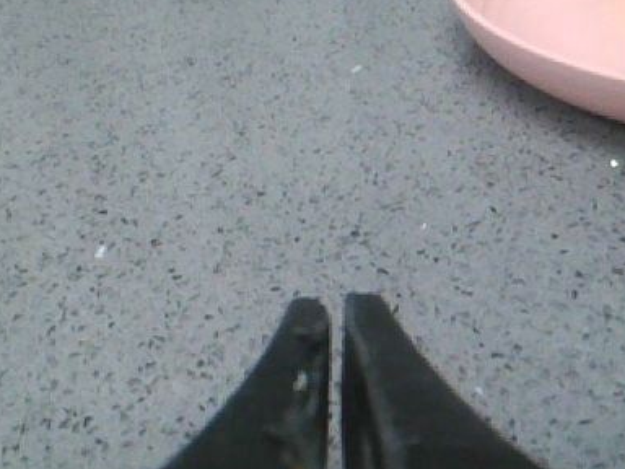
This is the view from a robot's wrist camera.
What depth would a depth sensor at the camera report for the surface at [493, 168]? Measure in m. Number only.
0.238
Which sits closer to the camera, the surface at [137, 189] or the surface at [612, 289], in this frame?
surface at [612, 289]
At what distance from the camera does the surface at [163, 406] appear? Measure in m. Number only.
0.180
